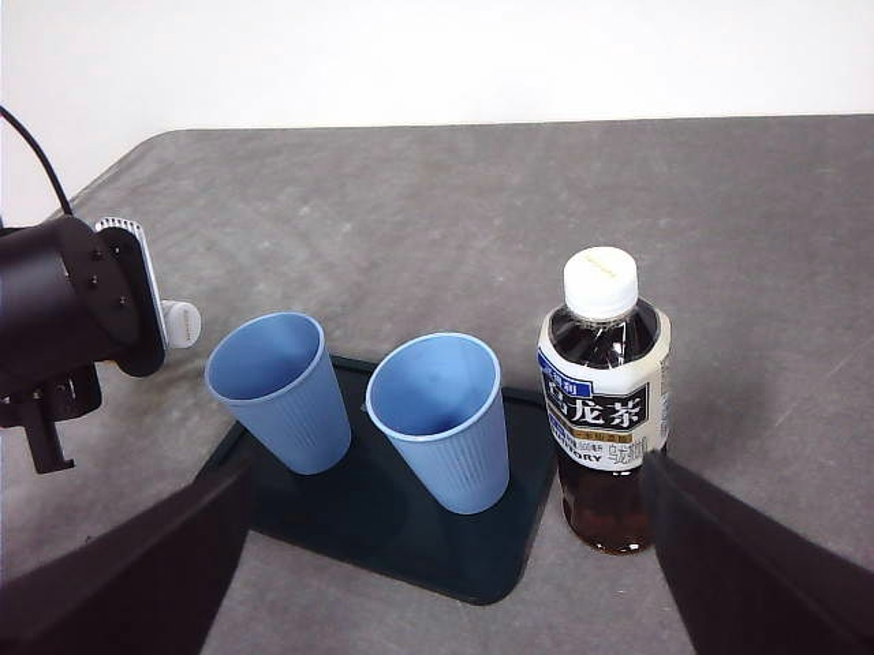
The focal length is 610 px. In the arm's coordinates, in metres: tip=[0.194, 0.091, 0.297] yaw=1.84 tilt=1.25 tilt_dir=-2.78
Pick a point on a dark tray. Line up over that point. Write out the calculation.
Dark tray: at (365, 512)
Where the gripper would land: below the picture
Gap right in the picture ≈ -0.129 m
Gap up in the picture ≈ 0.167 m
Picture right, in the arm's axes = (cos(yaw), sin(yaw)) = (cos(1.84), sin(1.84)) = (-0.266, 0.964)
Picture up, in the arm's axes = (-sin(yaw), cos(yaw)) = (-0.964, -0.266)
Move = gap right * picture right + gap up * picture up = -0.129 * (-0.266, 0.964) + 0.167 * (-0.964, -0.266) = (-0.127, -0.169) m
New position = tip + move = (0.194, 0.091) + (-0.127, -0.169) = (0.067, -0.078) m
Length of the move = sqrt((-0.127)^2 + (-0.169)^2) = 0.211 m
Lined up already (within 0.02 m)? 0.211 >= 0.02, so no
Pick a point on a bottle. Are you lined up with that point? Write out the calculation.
Bottle: at (605, 341)
Where the gripper would land: below the picture
Gap right in the picture ≈ 0.044 m
Gap up in the picture ≈ 0.123 m
Picture right, in the arm's axes = (cos(yaw), sin(yaw)) = (cos(1.84), sin(1.84)) = (-0.266, 0.964)
Picture up, in the arm's axes = (-sin(yaw), cos(yaw)) = (-0.964, -0.266)
Move = gap right * picture right + gap up * picture up = 0.044 * (-0.266, 0.964) + 0.123 * (-0.964, -0.266) = (-0.130, 0.010) m
New position = tip + move = (0.194, 0.091) + (-0.130, 0.010) = (0.064, 0.101) m
Length of the move = sqrt((-0.130)^2 + 0.010^2) = 0.130 m
Lined up (within 0.02 m)? 0.130 >= 0.02, so no
